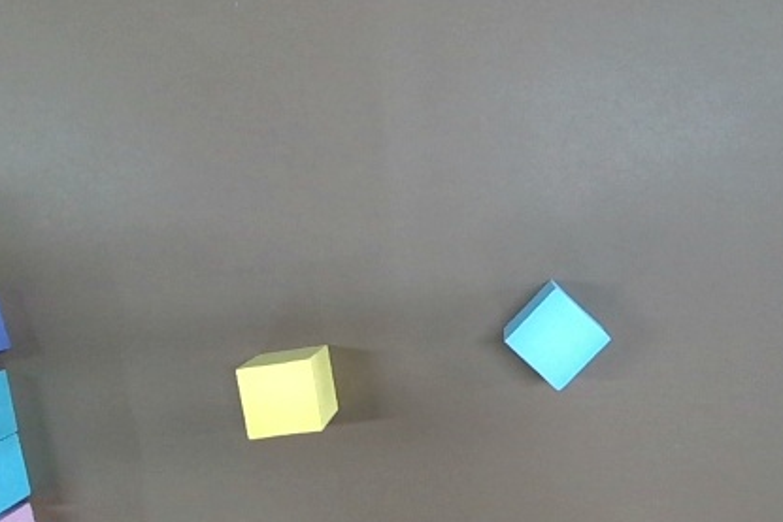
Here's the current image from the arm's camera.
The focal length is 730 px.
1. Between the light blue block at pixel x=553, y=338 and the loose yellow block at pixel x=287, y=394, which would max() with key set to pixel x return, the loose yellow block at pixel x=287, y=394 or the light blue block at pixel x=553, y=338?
The light blue block
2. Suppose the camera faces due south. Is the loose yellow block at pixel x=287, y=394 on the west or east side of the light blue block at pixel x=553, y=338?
East
